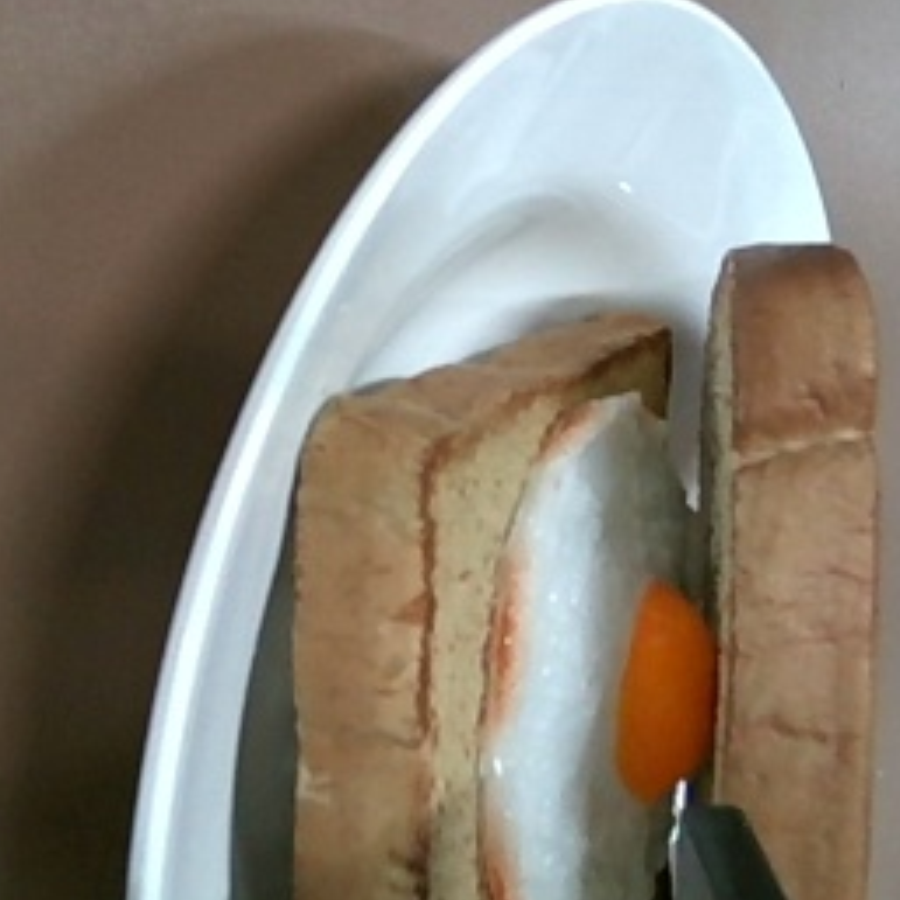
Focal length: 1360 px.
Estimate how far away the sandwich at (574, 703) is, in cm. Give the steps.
Physical size ≈ 7.1 cm
Edge pixels: (299, 703), (870, 703)
Apparent size = 870 - 299 = 571 px
Distance from the camera = focal length × physical size / apparent size = 1360 × 7.1 / 571 = 16.9 cm
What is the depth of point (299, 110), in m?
0.188
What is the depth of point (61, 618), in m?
0.159
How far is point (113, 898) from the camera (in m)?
0.171
